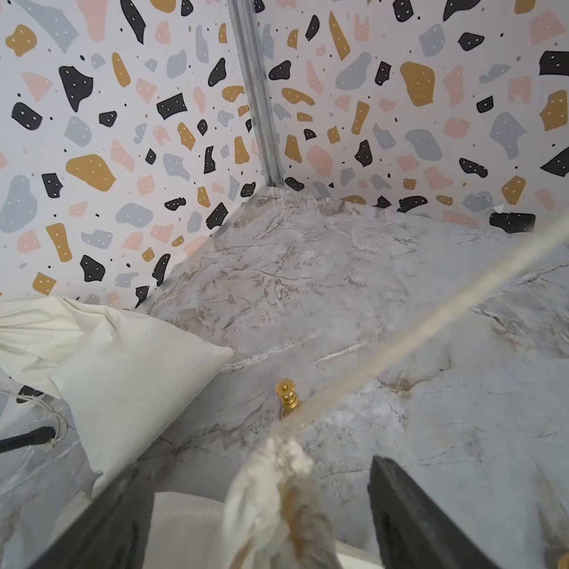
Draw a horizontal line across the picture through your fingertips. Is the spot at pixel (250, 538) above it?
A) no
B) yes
A) no

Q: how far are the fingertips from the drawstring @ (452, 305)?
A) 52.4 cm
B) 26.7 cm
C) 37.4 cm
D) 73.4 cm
C) 37.4 cm

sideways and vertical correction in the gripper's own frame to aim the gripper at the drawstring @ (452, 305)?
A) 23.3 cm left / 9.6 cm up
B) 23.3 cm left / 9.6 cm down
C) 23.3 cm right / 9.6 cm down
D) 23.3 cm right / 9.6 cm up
C) 23.3 cm right / 9.6 cm down

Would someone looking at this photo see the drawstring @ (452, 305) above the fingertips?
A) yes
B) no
A) yes

